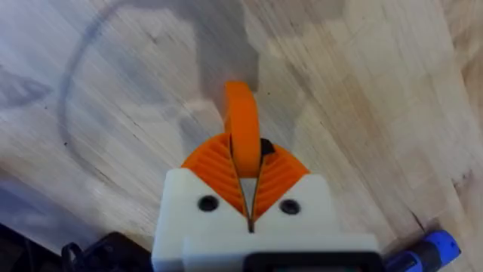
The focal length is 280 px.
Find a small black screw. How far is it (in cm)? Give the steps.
Position in the image: (208, 202)
Opposite edges: (198, 203), (218, 203)
Apparent size = 218 − 198 = 20 px
Actual size ≈ 1.0 cm
Distance from the camera = focal length × actual size ÷ apparent size = 280 × 1.0 ÷ 20 = 14.0 cm
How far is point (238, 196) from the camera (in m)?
0.15
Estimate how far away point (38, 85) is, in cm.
21.7
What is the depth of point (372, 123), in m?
0.28
